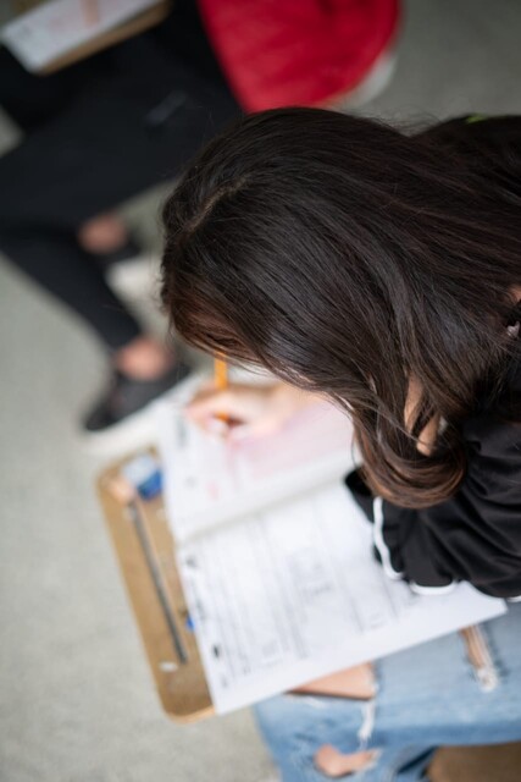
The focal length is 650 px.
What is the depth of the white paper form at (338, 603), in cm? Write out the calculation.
Edge pixels: (212, 703), (502, 600)
Actual size ≈ 33.4 cm
Apparent size = √((502 − 212)² + (703 − 600)²) = 308 px
Distance from the camera = focal length × actual size / apparent size = 650 × 33.4 / 308 = 70.5 cm
